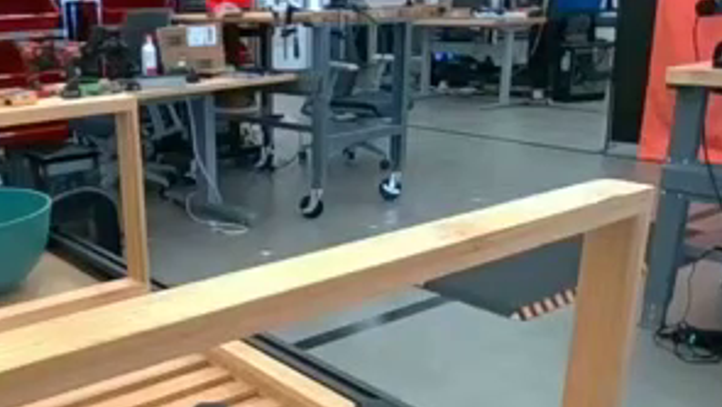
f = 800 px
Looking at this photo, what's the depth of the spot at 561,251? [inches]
141.6 inches
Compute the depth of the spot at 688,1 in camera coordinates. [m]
5.087 meters
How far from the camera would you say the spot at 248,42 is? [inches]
166.7 inches
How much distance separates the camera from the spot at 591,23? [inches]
284.4 inches
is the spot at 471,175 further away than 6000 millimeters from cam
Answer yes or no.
No
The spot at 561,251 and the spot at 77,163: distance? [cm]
207.5 centimeters
